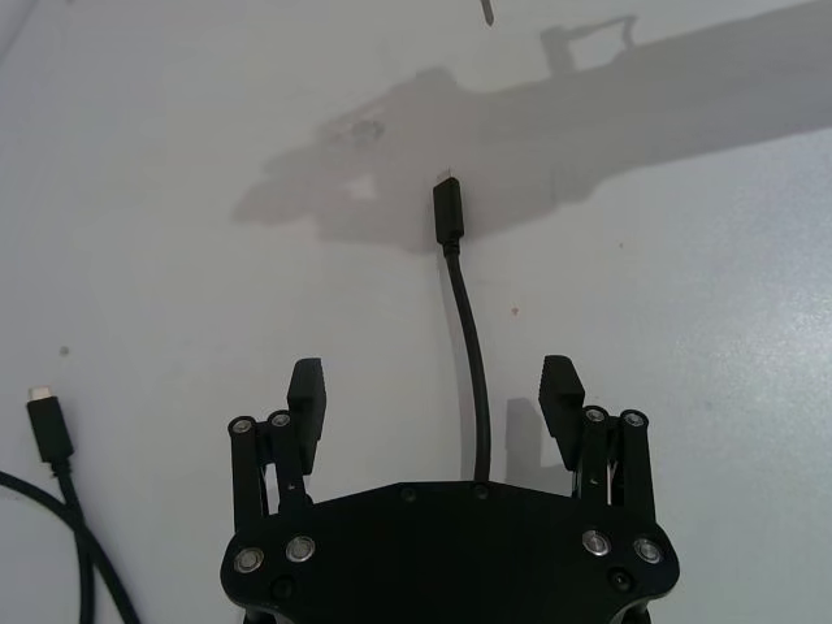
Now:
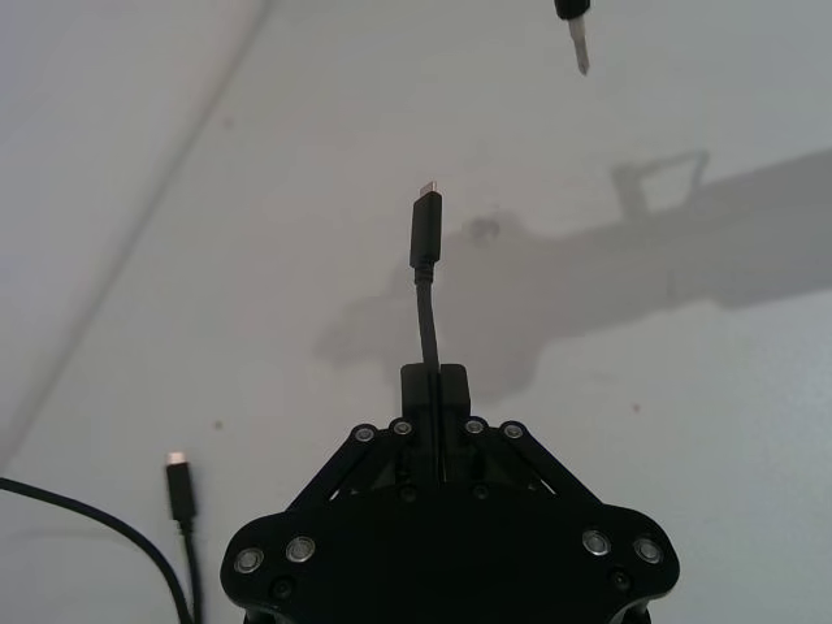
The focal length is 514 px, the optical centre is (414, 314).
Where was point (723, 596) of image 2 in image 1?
hidden
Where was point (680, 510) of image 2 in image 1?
hidden
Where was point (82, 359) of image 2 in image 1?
out of view
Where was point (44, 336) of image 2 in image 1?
out of view
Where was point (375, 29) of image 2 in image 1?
out of view
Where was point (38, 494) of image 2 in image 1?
out of view
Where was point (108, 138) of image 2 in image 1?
out of view
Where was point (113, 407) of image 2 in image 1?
out of view
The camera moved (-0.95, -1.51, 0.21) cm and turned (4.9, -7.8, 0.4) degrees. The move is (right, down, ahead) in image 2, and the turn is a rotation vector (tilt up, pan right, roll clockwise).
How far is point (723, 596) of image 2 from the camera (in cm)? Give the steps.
Same point in image 1: hidden, so can't triangulate
Depth ≈ 15.8 cm
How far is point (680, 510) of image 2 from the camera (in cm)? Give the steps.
Same point in image 1: hidden, so can't triangulate
Depth ≈ 17.2 cm
